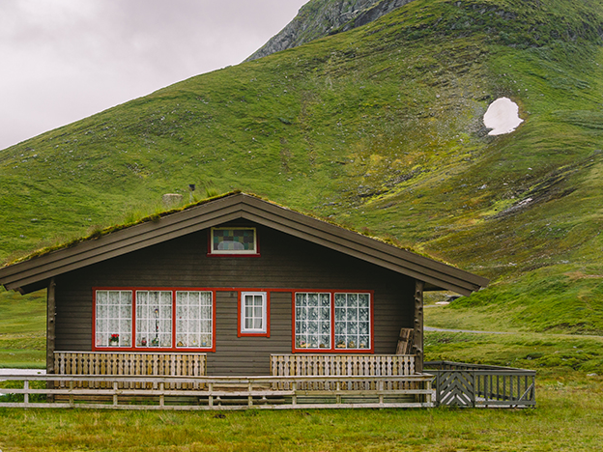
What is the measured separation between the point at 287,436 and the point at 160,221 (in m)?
8.07

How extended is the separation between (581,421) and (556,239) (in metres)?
59.0

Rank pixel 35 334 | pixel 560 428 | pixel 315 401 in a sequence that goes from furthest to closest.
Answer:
pixel 35 334
pixel 315 401
pixel 560 428

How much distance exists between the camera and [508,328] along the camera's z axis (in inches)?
1967

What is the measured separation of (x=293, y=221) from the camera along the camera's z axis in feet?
71.6

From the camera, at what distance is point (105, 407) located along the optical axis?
19.9 m

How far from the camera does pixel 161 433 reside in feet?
51.6

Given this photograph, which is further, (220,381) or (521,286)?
(521,286)

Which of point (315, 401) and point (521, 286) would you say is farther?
point (521, 286)

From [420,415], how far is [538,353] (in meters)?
18.9

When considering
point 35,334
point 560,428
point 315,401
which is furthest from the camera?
point 35,334

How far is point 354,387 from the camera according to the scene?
2213 centimetres

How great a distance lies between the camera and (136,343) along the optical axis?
73.6 feet

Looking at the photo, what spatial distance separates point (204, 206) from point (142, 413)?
6146 millimetres

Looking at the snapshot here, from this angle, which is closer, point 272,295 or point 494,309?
point 272,295

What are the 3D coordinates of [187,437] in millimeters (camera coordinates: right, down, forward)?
(-2355, 4395, 15309)

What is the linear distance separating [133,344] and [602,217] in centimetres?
6481

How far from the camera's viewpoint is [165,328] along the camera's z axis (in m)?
22.6

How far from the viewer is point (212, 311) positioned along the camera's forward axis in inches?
894

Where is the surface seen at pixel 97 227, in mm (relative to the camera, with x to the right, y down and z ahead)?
(-6199, 49, 22155)

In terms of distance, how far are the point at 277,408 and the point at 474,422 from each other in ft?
16.8

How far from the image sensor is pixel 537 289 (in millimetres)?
56973

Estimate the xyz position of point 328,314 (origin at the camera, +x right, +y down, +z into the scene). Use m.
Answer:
(0.81, 2.73, 23.10)
